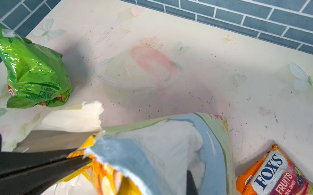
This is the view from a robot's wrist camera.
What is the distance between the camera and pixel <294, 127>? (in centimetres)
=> It's roughly 32.5 centimetres from the lens.
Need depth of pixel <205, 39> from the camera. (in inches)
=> Pixel <205, 39> sits about 18.1 inches away.
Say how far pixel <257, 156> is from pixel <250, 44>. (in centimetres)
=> They're about 30.8 centimetres apart.
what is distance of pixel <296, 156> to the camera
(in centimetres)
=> It's roughly 30.5 centimetres from the lens.
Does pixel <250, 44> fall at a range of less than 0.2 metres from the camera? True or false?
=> False.
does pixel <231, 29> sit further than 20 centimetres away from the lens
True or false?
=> True.
